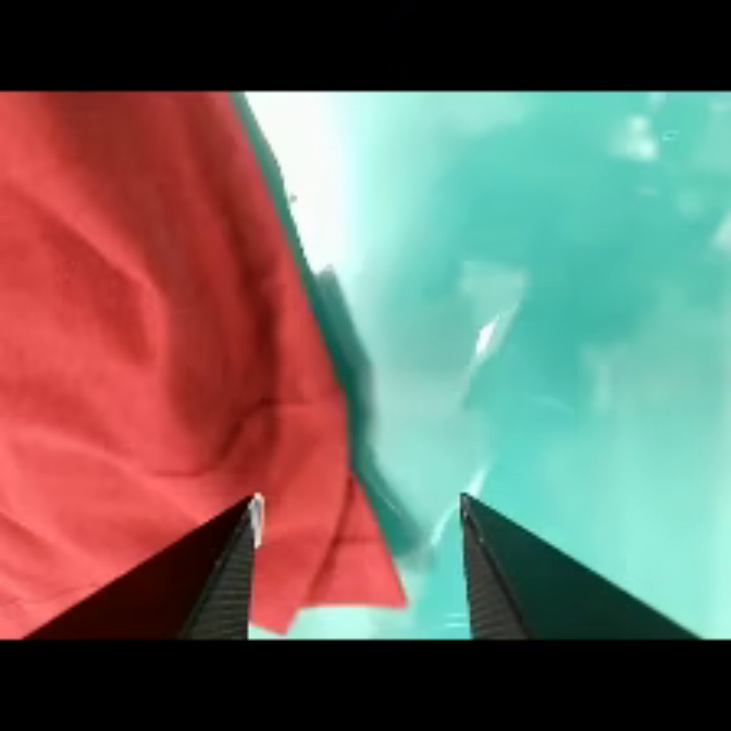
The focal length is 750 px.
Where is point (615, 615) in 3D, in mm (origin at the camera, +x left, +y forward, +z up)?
(-45, 113, -31)

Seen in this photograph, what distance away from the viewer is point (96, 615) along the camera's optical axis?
0.361ft

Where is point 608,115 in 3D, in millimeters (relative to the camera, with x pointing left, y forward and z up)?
(-64, 164, 64)

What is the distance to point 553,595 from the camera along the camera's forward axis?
0.12 m

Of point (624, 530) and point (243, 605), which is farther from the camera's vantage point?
point (624, 530)

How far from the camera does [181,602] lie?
11.7cm

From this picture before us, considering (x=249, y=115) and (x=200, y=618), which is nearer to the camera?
(x=200, y=618)

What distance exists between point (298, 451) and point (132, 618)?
0.392ft

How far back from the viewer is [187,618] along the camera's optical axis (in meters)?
0.12

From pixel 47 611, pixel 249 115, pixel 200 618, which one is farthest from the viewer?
pixel 47 611

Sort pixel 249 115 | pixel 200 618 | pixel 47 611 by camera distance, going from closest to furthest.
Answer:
pixel 200 618, pixel 249 115, pixel 47 611

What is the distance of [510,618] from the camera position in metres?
0.14

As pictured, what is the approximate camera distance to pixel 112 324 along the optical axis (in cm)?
20.6

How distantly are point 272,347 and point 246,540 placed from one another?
0.243 feet

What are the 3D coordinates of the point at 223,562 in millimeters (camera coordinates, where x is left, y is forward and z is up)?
(17, 137, -29)

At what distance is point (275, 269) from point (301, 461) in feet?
0.20

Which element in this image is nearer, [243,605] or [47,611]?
[243,605]

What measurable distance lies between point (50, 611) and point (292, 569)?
10.7cm

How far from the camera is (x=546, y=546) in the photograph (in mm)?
141

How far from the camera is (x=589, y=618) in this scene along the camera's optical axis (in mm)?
112

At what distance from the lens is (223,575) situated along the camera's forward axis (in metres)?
0.14

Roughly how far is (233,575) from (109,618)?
0.04m
